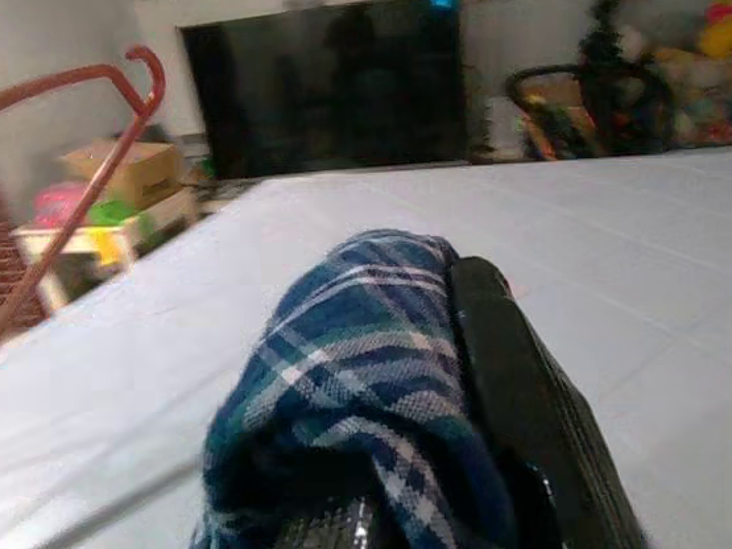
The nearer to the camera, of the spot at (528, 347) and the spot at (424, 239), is the spot at (528, 347).
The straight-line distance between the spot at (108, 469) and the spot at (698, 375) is 0.362 metres.
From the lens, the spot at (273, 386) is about 0.063 metres away.
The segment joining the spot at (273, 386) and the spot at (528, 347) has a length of 0.032 metres.
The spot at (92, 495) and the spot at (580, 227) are 0.490 metres apart.
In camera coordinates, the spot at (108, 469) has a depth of 0.324 metres.
